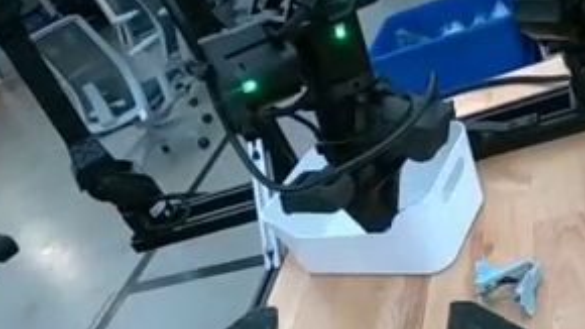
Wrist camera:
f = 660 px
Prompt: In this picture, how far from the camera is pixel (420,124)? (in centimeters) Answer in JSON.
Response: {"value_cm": 51.6}

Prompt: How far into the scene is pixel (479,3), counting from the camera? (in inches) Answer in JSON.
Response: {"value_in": 105.6}

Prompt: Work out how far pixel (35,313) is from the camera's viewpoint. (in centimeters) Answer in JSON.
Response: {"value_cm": 307.8}

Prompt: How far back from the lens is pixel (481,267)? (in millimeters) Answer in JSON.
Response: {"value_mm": 537}

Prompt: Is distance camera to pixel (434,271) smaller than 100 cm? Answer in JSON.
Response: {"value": true}

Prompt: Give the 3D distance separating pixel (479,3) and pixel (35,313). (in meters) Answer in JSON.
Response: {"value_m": 2.445}

